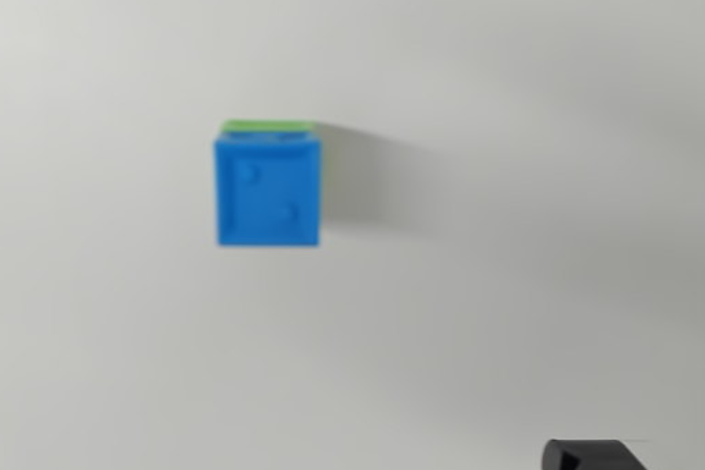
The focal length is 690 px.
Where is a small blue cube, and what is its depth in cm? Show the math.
Pixel: (265, 158)
Opposite edges: (217, 183), (319, 183)
Size in pixels = 319 - 217 = 102 px
Real size ~ 5.1 cm
Distance = focal length * real size / size in pixels = 690 * 5.1 / 102 = 34.5 cm
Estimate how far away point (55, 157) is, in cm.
44.3
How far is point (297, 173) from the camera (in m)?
0.348
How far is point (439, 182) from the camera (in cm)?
44.7
